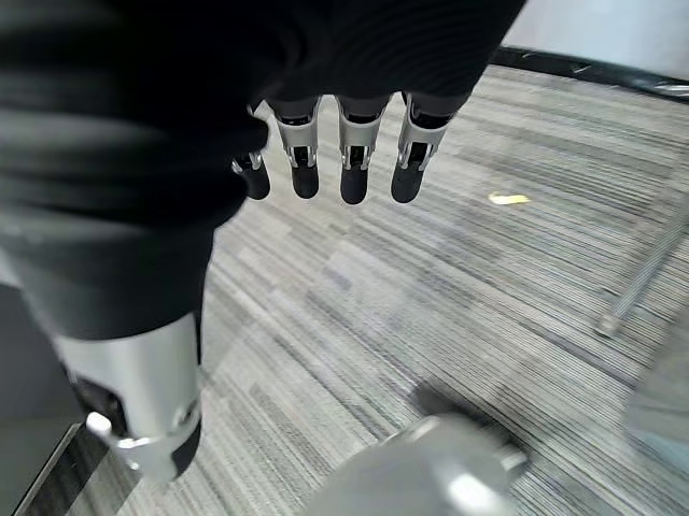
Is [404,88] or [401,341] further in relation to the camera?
[401,341]

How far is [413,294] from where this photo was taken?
65.7cm

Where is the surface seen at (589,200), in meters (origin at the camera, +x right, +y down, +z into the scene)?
(0.441, -0.123, 0.579)

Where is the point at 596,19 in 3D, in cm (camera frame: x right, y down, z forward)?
(45.1, -42.6, 56.7)

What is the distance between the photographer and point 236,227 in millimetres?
909

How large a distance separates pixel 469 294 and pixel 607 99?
43.1cm

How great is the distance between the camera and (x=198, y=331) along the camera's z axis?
7.6cm

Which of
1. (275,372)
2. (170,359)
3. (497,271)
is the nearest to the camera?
(170,359)

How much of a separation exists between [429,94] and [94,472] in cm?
112.5

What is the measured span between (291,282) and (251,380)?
0.232 metres

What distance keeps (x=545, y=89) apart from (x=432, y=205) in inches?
12.09

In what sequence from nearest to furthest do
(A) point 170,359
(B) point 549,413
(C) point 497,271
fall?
1. (A) point 170,359
2. (B) point 549,413
3. (C) point 497,271

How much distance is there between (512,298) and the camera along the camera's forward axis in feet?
1.913

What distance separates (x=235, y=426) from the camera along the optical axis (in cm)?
73.1

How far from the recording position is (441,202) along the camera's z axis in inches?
27.18

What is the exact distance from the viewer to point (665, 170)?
54.3 centimetres

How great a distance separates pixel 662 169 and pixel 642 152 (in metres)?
0.043

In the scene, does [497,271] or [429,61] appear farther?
[497,271]

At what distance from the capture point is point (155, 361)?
68 mm

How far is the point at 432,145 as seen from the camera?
141mm

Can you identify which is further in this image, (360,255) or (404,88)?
(360,255)

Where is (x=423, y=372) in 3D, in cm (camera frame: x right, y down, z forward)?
(17.0, 17.6, 60.6)

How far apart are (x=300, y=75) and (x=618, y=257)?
25.73 inches
